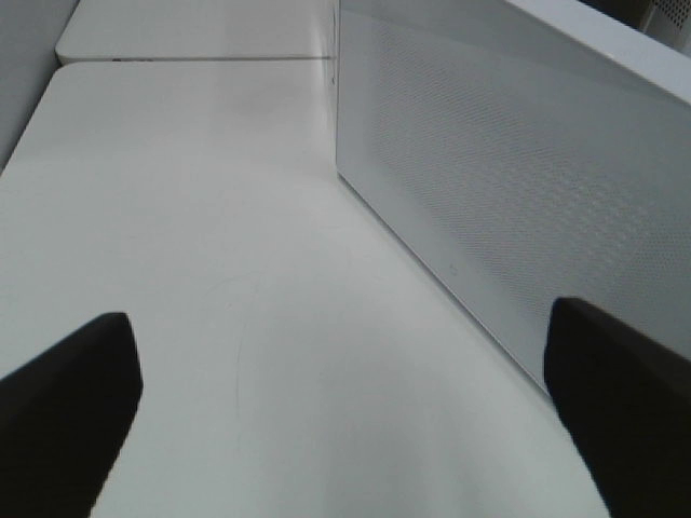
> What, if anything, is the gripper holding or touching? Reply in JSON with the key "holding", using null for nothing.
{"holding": null}
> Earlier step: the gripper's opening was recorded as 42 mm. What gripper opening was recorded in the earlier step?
42 mm
> The spot at (509,183) is how far from the camera in mm? Format: JSON
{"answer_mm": 344}
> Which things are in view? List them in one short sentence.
A pale flat surface, a grey perforated-looking panel with a white edge, and two dark gripper fingers are in view.
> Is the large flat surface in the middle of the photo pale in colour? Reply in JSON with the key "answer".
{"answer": "yes"}
> i need the depth for the spot at (407,36)
Use mm. Format: JSON
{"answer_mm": 372}
